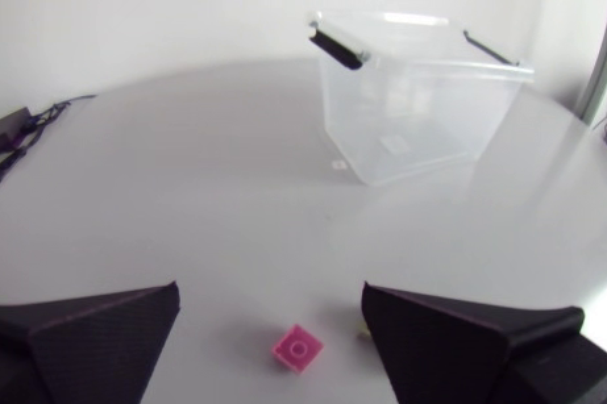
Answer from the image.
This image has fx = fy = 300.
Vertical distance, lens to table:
26 centimetres
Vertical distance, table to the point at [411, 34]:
15 centimetres
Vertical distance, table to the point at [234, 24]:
10 centimetres
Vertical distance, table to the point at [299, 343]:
2 centimetres
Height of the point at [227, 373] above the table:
0 centimetres
